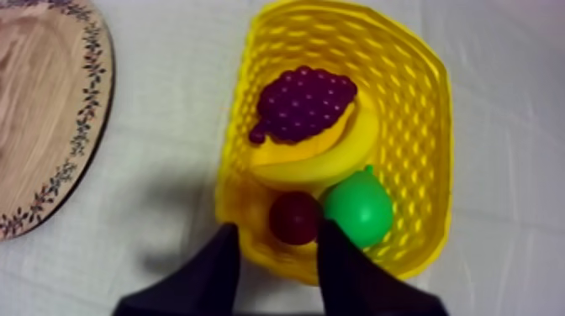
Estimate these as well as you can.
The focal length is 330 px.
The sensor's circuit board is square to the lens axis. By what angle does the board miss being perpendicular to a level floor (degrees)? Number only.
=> 74
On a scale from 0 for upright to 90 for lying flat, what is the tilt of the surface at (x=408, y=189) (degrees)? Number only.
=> 13
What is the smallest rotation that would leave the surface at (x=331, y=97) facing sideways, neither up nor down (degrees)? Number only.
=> 63
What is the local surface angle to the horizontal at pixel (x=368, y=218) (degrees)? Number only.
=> 11
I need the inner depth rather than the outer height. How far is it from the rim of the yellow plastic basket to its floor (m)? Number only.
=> 0.103
